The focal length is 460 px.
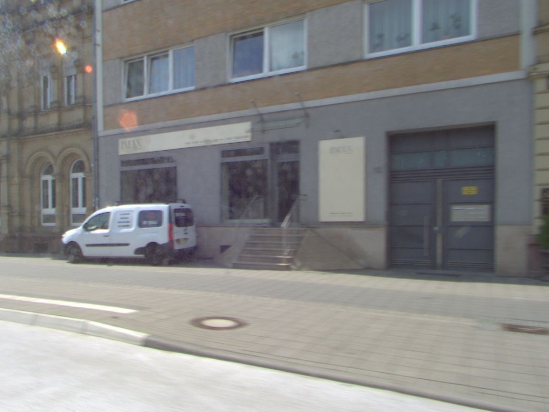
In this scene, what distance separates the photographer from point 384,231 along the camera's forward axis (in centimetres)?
1267

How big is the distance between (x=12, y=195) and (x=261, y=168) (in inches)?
427

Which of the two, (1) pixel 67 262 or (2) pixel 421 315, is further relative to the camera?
(1) pixel 67 262

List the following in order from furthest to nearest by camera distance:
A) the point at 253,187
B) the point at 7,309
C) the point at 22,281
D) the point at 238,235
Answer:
the point at 253,187, the point at 238,235, the point at 22,281, the point at 7,309

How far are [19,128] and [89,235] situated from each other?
798 centimetres

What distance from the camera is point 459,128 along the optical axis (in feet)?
41.3

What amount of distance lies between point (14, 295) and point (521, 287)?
9822 millimetres

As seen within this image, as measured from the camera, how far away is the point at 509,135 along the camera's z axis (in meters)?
11.7

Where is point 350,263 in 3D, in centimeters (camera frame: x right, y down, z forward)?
(198, 150, 1258)

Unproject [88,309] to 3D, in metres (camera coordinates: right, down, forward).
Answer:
(-2.64, 1.41, 6.17)

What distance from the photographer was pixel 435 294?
9.01 meters

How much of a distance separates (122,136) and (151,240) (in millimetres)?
5247

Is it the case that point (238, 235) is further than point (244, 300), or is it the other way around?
point (238, 235)

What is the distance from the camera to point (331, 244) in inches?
515

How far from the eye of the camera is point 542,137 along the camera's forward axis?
1127cm

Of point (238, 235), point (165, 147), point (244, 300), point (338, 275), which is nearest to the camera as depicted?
point (244, 300)

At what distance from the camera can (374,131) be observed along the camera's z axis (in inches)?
507

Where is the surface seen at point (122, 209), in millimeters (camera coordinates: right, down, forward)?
(-4663, 101, 13571)

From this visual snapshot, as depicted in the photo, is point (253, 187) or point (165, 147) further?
point (253, 187)

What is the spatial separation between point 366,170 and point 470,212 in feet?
9.05

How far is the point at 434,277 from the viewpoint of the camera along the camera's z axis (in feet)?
37.6

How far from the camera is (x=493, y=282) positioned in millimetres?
10645

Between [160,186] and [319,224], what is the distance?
11.7 meters
